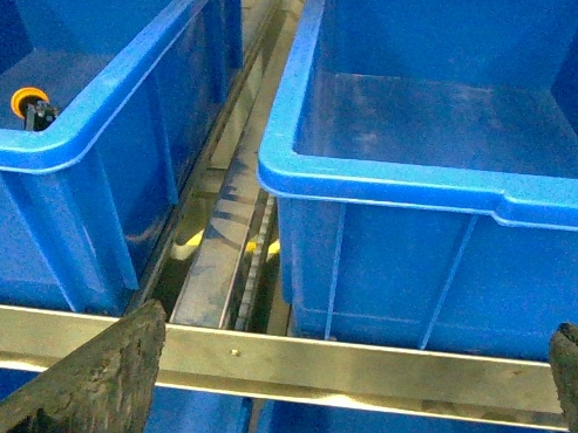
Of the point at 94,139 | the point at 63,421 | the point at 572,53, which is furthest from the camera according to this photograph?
the point at 572,53

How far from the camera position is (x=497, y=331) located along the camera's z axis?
11.59 inches

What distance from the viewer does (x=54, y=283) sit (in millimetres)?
326

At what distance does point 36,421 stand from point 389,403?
29.6 cm

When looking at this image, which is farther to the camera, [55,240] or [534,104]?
[534,104]

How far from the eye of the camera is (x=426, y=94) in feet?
2.114

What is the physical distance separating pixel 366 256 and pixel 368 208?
0.131 ft

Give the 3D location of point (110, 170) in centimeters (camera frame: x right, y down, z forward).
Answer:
(-11.1, -2.9, 29.8)

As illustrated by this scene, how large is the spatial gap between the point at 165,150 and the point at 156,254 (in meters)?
0.086

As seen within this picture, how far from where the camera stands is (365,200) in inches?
8.63

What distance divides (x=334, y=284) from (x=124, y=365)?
8.05 inches

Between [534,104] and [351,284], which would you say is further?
[534,104]

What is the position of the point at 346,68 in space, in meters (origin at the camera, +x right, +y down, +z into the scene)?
(0.083, -0.214, 0.674)

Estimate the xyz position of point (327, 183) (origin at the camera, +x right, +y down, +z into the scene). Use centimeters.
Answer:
(1.8, -1.5, 21.7)

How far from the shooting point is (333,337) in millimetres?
328

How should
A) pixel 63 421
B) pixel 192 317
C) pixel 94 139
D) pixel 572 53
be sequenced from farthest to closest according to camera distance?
1. pixel 572 53
2. pixel 192 317
3. pixel 94 139
4. pixel 63 421

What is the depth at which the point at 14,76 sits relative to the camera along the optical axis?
0.644m

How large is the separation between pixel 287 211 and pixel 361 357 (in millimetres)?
118

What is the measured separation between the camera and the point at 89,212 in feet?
0.934

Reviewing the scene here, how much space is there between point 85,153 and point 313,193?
0.409ft

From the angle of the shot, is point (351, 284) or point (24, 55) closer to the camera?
point (351, 284)

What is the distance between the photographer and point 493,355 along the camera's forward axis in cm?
31.6

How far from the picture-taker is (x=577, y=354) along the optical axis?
0.086m
